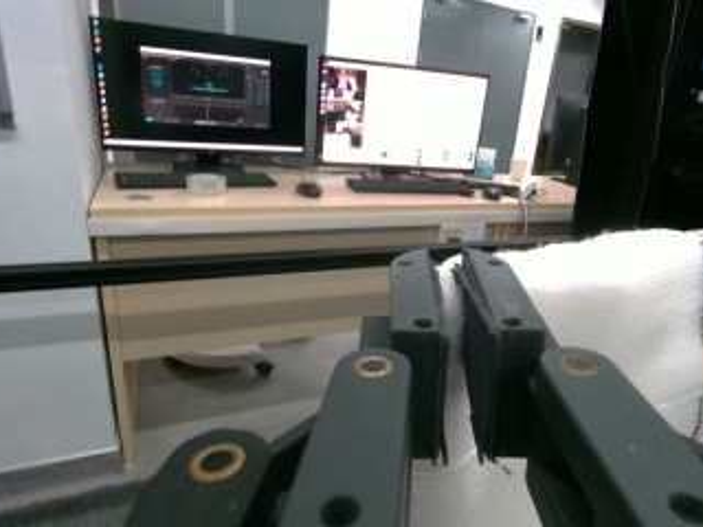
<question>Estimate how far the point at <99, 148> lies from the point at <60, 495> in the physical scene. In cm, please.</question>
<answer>approx 93 centimetres</answer>
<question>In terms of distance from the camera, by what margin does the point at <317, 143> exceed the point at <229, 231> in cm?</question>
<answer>42 centimetres more distance.</answer>
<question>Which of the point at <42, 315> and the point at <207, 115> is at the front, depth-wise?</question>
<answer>The point at <42, 315> is nearer.</answer>
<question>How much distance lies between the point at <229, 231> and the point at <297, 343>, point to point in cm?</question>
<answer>Around 94 centimetres.</answer>
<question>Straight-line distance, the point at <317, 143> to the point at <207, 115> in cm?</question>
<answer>Approximately 36 centimetres.</answer>
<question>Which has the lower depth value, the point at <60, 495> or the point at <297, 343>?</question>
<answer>The point at <60, 495>, it seems.</answer>
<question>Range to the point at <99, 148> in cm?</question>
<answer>Close to 142 centimetres.</answer>
